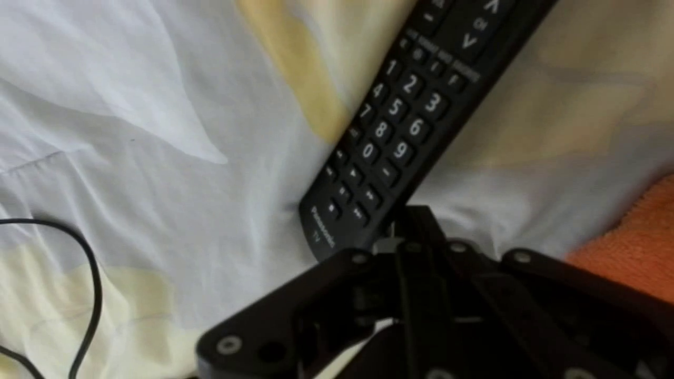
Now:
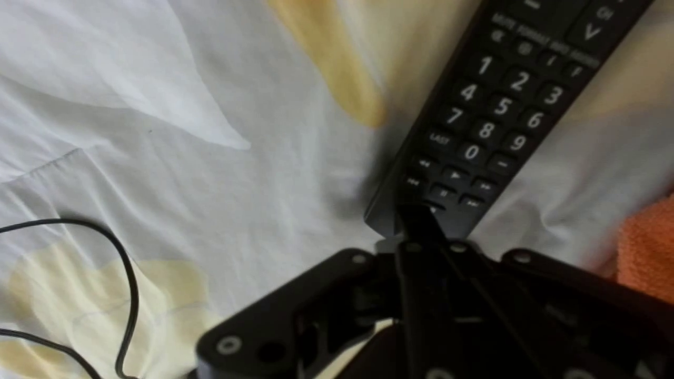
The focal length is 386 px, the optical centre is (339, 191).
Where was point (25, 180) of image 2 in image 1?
[3, 178]
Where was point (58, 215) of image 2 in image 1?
[31, 215]
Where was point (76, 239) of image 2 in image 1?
[46, 242]
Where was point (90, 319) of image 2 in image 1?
[49, 325]
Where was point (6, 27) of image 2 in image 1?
[7, 32]
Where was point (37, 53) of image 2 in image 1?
[32, 58]
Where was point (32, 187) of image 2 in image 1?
[10, 186]
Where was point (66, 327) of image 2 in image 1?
[23, 333]
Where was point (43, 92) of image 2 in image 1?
[34, 95]
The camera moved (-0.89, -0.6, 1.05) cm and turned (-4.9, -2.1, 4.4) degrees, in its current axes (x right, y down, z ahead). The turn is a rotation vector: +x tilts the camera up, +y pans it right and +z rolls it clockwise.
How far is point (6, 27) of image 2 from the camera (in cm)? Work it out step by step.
In image 1: (7, 32)
Lens distortion: small
Corrected for the turn = (7, 32) rotated by (4.9, 2.1, -4.4) degrees = (7, 24)
Disparity in y = 24 - 27 = -3 px, too small to triangulate
Estimated depth ~ 17.4 cm
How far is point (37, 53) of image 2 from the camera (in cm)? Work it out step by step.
In image 1: (32, 58)
Lens distortion: small
Corrected for the turn = (32, 58) rotated by (4.9, 2.1, -4.4) degrees = (35, 48)
Disparity in y = 48 - 53 = -5 px, too small to triangulate
Estimated depth ~ 18.0 cm
